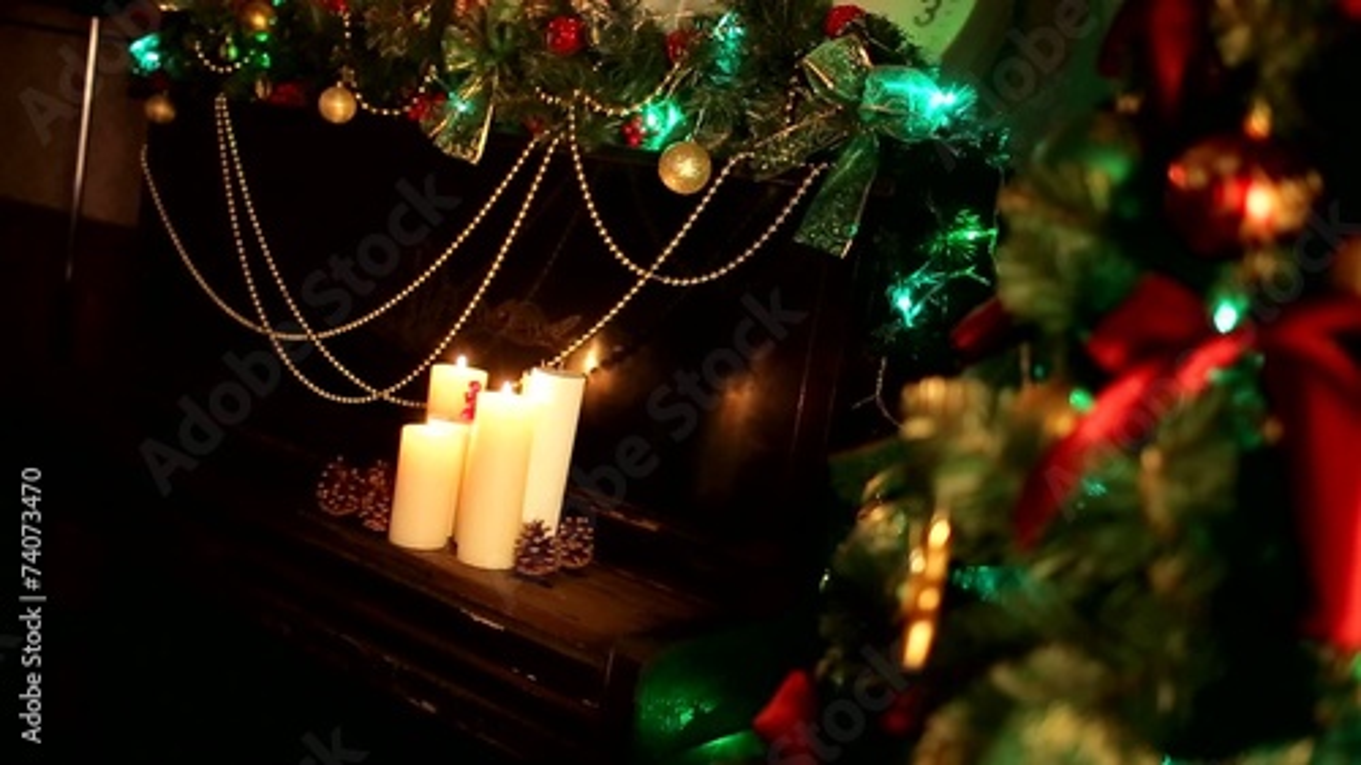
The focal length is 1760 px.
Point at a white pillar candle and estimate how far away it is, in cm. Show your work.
Location: (494, 480)
Edge pixels: (480, 567), (507, 385)
Apparent size = √((507 − 480)² + (567 − 385)²) = 184 px
Physical size ≈ 16.5 cm
Distance from the camera = focal length × physical size / apparent size = 1760 × 16.5 / 184 = 157.8 cm
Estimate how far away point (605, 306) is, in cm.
167.5
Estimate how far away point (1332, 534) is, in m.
1.014
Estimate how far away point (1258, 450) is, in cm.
108.1
